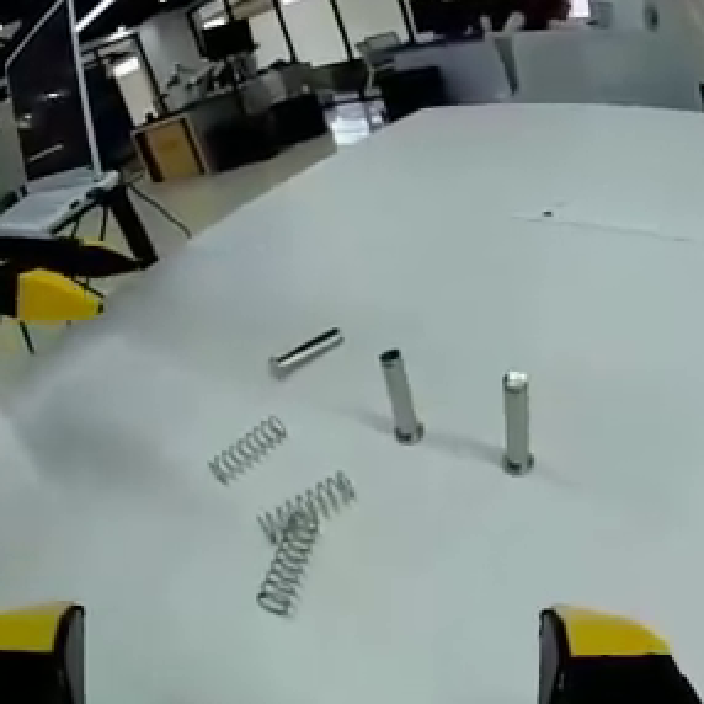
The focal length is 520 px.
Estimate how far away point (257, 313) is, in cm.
48.3
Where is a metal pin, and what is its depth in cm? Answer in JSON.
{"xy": [409, 429], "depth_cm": 29.3}
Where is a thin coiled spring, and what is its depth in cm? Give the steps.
Pixel: (267, 434)
Edges: (214, 476), (283, 424)
Size in pixels = √((283 − 214)² + (476 − 424)²) = 86 px
Physical size ≈ 5.6 cm
Distance from the camera = focal length × physical size ÷ size in pixels = 520 × 5.6 ÷ 86 = 33.9 cm
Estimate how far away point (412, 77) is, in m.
3.985
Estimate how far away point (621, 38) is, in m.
0.810
